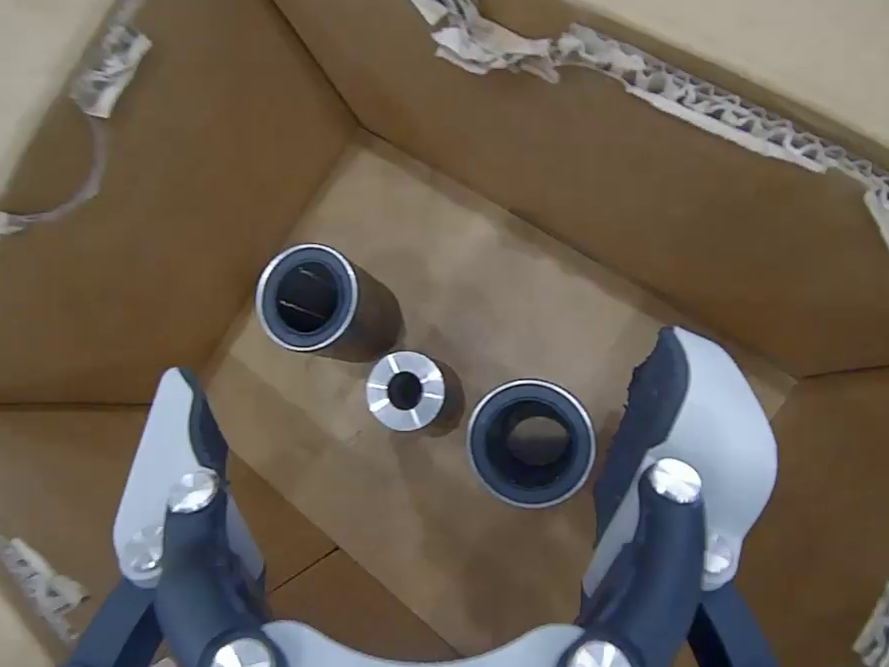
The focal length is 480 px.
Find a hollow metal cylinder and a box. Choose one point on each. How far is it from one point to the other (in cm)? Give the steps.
Hollow metal cylinder: at (314, 301), depth ~ 24.2 cm
Box: at (586, 96), depth ~ 13.4 cm
Difference across the image ~ 11.6 cm
Depth difference = 24.2 - 13.4 = 10.8 cm
Straight-line distance = sqrt(difference across the image**2 + depth difference**2) = sqrt(11.6**2 + 10.8**2) = 15.8 cm
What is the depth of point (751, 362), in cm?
23.2
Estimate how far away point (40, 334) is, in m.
0.21
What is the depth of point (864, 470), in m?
0.14
